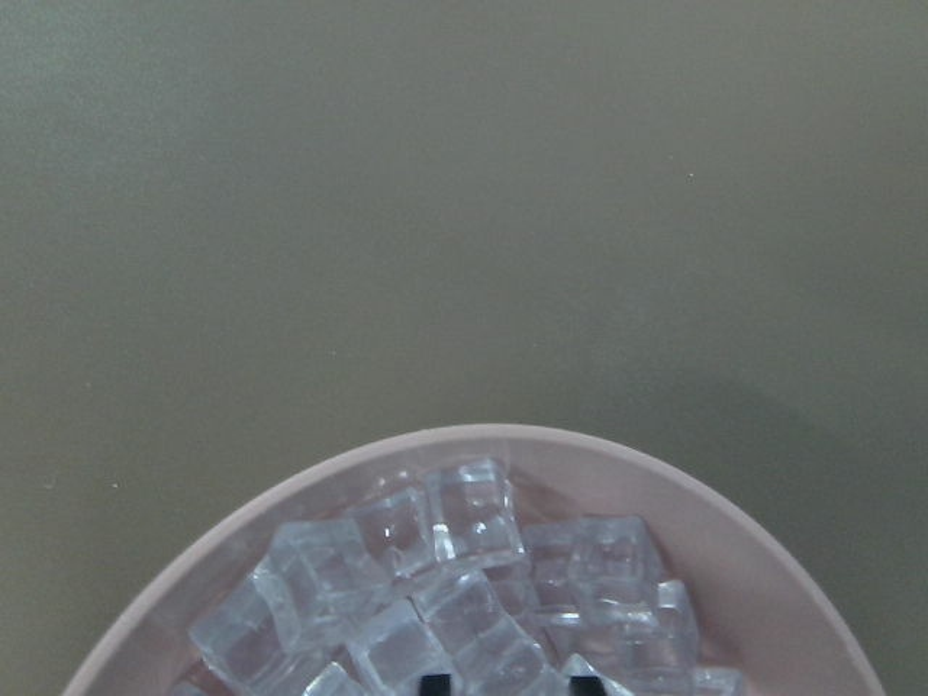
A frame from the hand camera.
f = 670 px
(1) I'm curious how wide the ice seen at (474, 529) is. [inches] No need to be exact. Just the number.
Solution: 1
